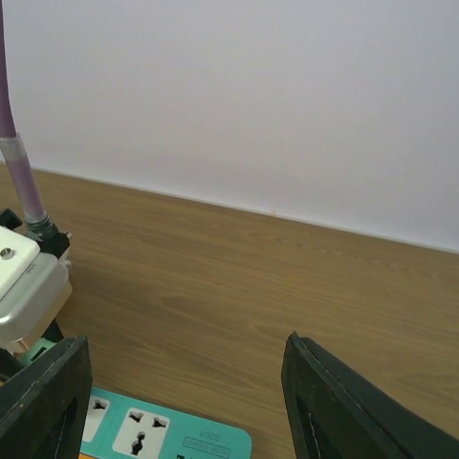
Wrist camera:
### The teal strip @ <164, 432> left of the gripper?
Yes.

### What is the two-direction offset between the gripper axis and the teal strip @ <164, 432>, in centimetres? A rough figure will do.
2 cm to the left / 18 cm down.

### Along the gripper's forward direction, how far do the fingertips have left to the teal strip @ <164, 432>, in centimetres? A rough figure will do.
11 cm.

